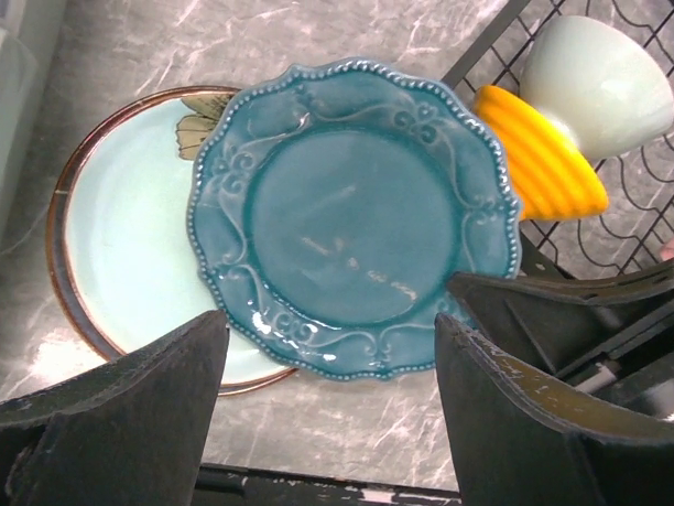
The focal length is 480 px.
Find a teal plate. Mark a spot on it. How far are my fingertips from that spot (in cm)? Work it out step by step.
Where the fingertips would meet: at (328, 323), depth ≈ 14.9 cm
Teal plate: at (354, 198), depth ≈ 29.6 cm
Forward = object depth - fingertip depth = 29.6 - 14.9 = 14.7 cm
Right of the fingertips ≈ 1.0 cm
Down from the fingertips ≈ -6.0 cm
Straight-line distance = √(forward² + right² + down²) = √(14.7² + 1.0² + (-6.0)²) = 15.9 cm
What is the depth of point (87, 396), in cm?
8.1
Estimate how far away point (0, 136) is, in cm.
20.2
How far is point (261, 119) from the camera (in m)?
0.269
